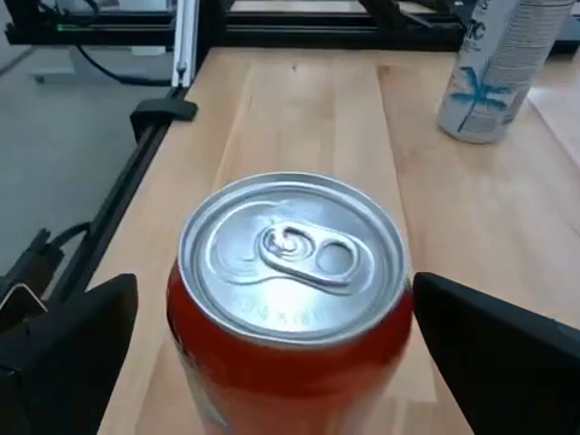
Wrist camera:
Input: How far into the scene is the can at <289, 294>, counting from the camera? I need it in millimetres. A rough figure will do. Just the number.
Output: 83
